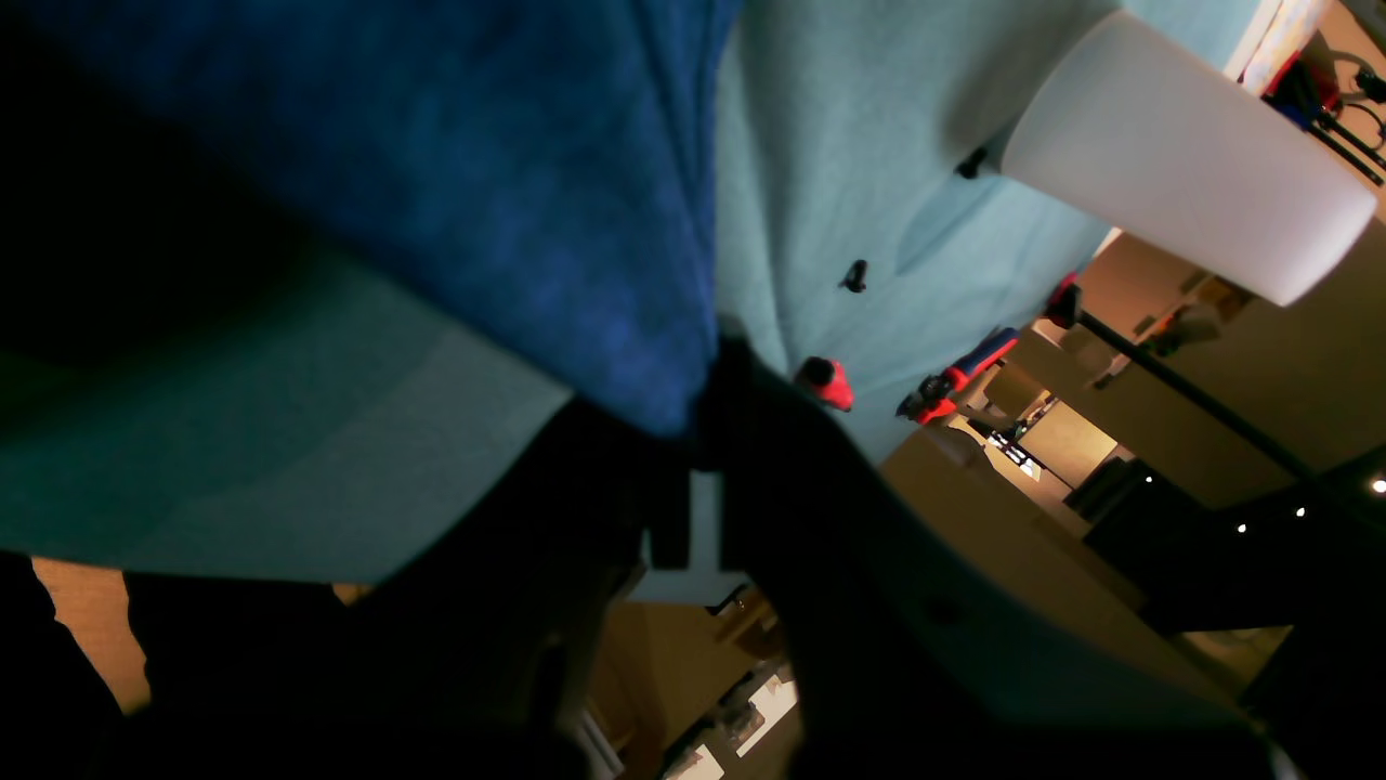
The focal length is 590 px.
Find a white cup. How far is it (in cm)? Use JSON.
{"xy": [1179, 153], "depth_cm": 25.0}
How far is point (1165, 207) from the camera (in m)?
0.259
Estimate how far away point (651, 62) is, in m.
0.071
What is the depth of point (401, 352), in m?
0.127
